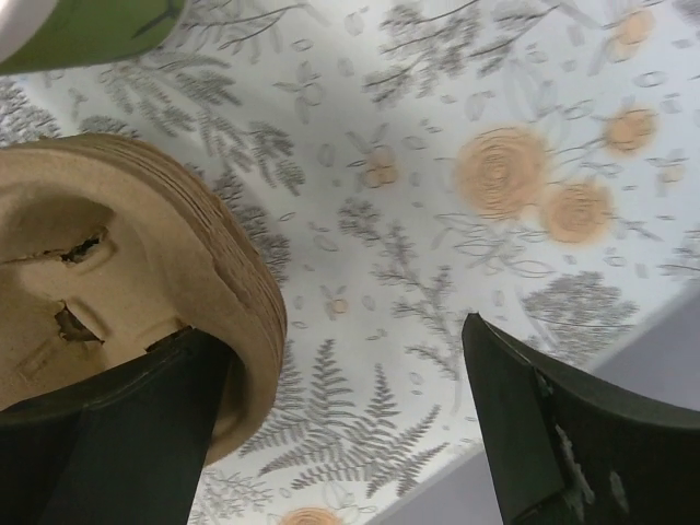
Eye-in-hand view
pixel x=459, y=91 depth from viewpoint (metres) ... 0.169
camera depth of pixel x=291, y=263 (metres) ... 0.195
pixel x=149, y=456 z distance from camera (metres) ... 0.089
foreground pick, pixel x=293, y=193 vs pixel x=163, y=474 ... pixel x=163, y=474
